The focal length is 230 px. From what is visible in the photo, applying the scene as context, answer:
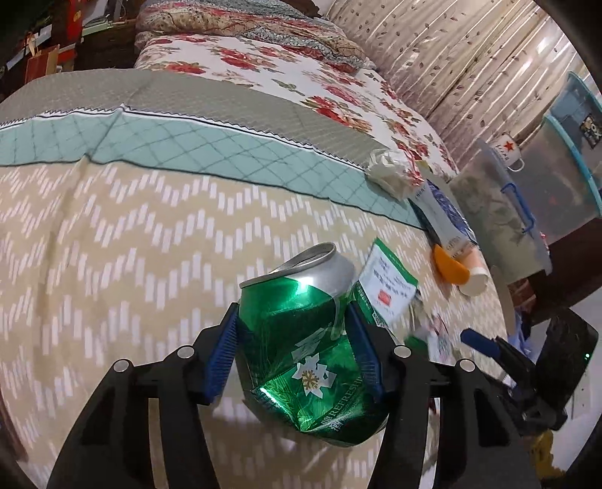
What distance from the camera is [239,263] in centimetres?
14.8

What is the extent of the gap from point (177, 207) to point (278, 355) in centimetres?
11.8

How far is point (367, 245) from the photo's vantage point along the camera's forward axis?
0.720 ft

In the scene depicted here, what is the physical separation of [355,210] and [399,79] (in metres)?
1.632

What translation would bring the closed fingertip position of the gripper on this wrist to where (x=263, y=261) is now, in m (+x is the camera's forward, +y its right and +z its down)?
(0.026, -0.021, -0.028)

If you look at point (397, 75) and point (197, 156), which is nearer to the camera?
point (197, 156)

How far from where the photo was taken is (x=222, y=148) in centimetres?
19.4

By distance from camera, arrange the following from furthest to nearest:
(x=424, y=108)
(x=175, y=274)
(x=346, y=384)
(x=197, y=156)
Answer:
(x=424, y=108), (x=197, y=156), (x=175, y=274), (x=346, y=384)

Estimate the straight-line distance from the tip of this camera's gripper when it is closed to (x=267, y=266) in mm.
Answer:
40

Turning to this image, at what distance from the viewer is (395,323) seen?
18.6 cm

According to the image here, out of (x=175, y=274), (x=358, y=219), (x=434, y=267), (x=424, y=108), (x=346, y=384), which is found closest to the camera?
(x=346, y=384)

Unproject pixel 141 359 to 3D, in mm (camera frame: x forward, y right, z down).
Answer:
(91, -80, 56)

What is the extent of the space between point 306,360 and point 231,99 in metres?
0.319

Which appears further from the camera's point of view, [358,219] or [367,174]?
[367,174]

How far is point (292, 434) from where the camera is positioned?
0.351 ft

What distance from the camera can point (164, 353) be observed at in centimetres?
9.9

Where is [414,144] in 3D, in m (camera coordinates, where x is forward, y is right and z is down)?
(0.783, 0.494, -0.446)

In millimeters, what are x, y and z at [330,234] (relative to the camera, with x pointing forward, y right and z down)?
(201, 32, -16)

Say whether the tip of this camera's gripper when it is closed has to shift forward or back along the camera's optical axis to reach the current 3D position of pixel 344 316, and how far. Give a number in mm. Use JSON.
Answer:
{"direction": "back", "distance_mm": 26}

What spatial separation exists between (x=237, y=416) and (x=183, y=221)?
0.126 m

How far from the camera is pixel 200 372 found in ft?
0.214

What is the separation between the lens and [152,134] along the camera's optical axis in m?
0.163

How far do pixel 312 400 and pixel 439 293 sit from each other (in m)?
0.237

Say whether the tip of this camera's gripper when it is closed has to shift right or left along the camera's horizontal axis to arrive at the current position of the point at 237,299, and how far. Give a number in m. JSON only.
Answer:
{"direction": "left", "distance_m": 0.034}

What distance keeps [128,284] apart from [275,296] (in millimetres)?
87

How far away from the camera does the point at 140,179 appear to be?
13.8 centimetres
